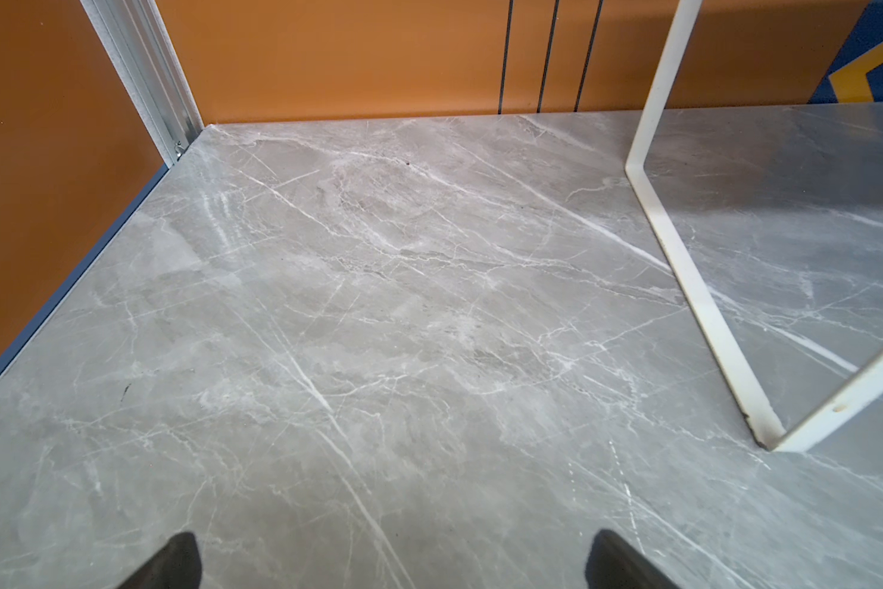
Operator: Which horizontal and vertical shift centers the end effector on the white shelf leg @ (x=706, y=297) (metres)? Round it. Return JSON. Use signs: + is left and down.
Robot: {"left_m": -0.17, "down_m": -0.01}
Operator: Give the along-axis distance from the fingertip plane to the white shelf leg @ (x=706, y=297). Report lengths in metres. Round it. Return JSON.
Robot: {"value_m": 0.13}
